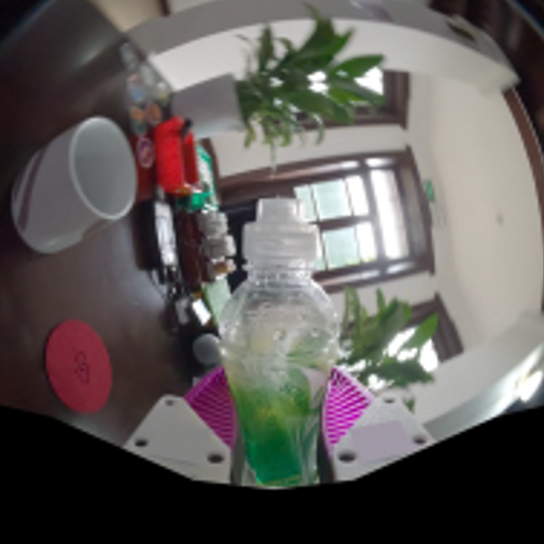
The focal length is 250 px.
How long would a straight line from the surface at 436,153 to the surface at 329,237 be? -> 1.97 metres.
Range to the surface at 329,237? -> 3.42 metres.
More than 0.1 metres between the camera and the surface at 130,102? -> Yes.
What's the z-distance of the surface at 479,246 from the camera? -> 2.14 metres.
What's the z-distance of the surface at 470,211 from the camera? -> 2.19 metres.
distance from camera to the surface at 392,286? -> 3.14 metres.
